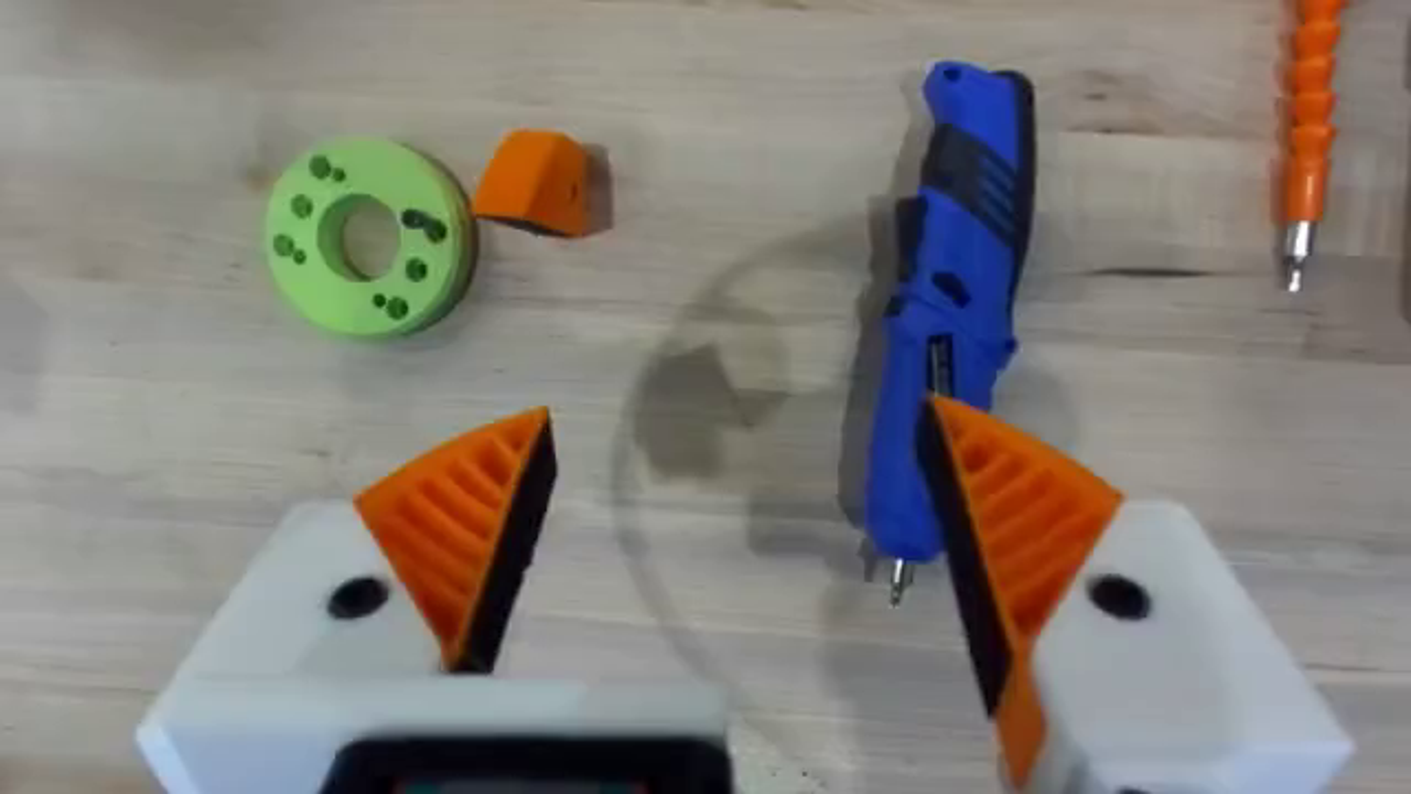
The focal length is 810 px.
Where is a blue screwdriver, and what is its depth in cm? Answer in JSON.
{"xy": [949, 263], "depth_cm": 31.9}
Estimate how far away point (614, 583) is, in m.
0.381
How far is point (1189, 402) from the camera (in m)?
0.356
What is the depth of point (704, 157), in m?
0.357
